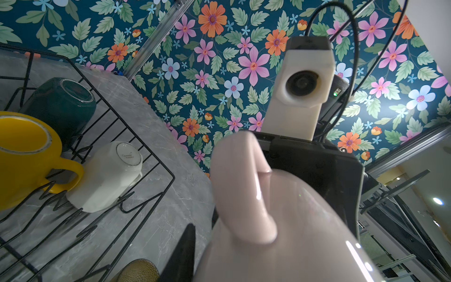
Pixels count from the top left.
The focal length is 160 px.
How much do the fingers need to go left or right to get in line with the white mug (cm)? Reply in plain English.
The off-center distance of the white mug from the gripper centerline is 17.1 centimeters to the left.
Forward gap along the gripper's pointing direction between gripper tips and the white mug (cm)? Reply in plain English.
The white mug lies ahead of the gripper tips, along the gripper axis, by 13.7 centimeters.
